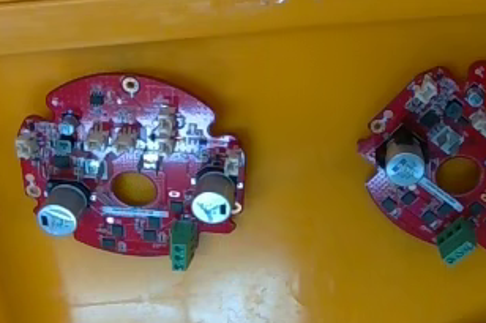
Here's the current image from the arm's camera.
Prompt: What's the z-distance of the capacitor seen at 63,208 from the camera?
1) 13.9 cm
2) 75.4 cm
3) 24.4 cm
4) 42.9 cm
Response: 3

Prompt: How wide is the capacitor seen at 63,208 from the gripper's point of view (centimetres)?
Response: 1.5 cm.

Prompt: Need to know how long the capacitor seen at 63,208 is before moving on.
1) 2.2 cm
2) 4.8 cm
3) 10.3 cm
4) 22.1 cm
Response: 1

